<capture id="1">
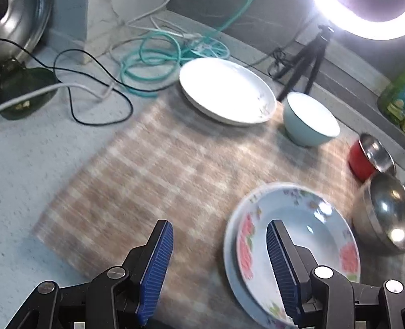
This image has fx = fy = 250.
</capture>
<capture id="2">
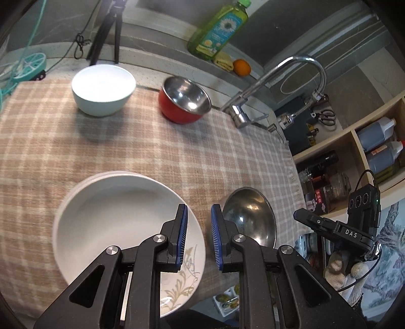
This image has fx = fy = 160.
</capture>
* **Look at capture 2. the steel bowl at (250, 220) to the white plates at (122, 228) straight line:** 227 mm
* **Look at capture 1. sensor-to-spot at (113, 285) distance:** 73 mm
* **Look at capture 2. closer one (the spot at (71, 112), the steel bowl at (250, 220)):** The spot at (71, 112)
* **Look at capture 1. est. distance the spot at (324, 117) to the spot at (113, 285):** 424 mm
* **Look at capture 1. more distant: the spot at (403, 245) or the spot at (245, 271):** The spot at (403, 245)
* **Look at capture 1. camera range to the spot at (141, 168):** 313 mm
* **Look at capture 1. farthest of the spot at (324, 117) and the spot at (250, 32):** The spot at (250, 32)
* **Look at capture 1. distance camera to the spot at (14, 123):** 324 mm
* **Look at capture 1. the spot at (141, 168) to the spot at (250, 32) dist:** 457 mm
